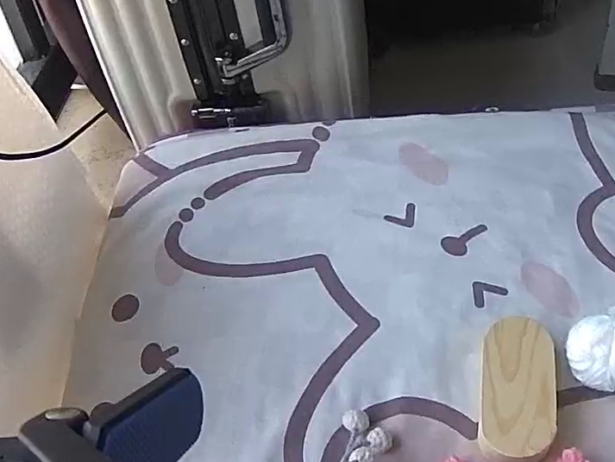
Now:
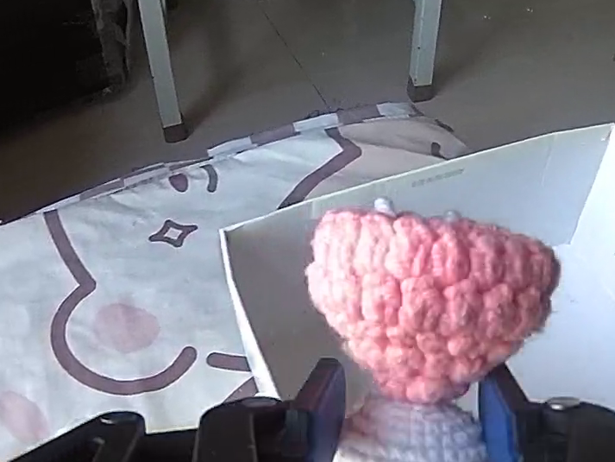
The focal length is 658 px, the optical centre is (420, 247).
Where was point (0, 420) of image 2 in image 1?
[524, 285]
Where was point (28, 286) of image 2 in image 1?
[551, 172]
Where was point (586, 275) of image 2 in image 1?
out of view
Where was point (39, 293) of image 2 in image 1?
[564, 181]
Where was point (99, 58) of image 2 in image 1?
out of view
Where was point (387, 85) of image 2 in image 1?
out of view
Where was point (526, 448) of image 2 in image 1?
on the gripper
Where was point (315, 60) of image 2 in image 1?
out of view
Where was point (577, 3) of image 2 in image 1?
out of view
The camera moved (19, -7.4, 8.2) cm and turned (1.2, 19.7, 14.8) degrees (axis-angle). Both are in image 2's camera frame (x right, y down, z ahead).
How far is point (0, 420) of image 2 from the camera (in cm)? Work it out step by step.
In image 1: (524, 285)
Lens distortion: too large to triangulate
Estimated depth ≈ 33.9 cm
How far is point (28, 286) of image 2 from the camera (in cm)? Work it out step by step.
In image 1: (551, 172)
Lens distortion: too large to triangulate
Estimated depth ≈ 40.0 cm
